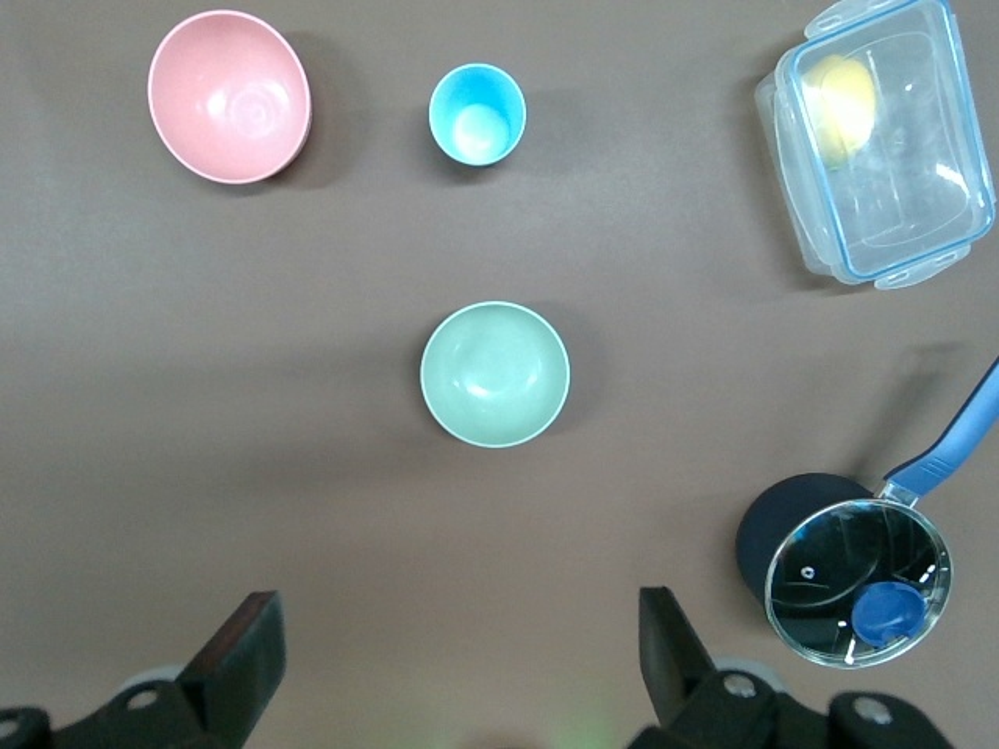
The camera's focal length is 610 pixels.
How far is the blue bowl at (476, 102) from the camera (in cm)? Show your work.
True size ≈ 8.9 cm
Edges: (477, 64), (477, 164)
Size in pixels = 164 − 64 = 100 px
Distance = focal length × true size / size in pixels = 610 × 8.9 / 100 = 54.3 cm
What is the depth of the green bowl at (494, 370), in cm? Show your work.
True size ≈ 13.8 cm
Edges: (420, 374), (568, 374)
Size in pixels = 568 − 420 = 148 px
Distance = focal length × true size / size in pixels = 610 × 13.8 / 148 = 56.9 cm
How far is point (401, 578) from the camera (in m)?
0.64
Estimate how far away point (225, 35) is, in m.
0.51
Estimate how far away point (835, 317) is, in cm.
59.1
